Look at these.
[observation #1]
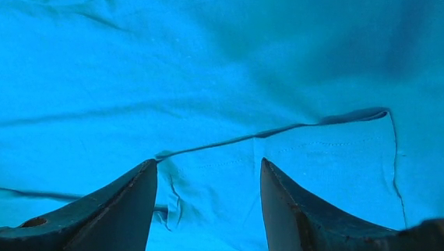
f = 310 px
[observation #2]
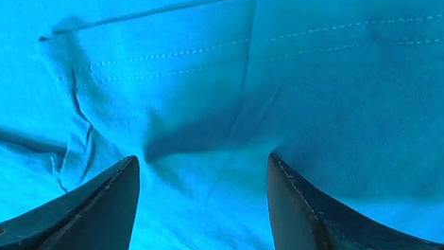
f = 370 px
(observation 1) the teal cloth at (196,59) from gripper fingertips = 3 inches.
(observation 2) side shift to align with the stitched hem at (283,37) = 1 inch to the right.
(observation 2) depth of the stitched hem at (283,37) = 5 inches.
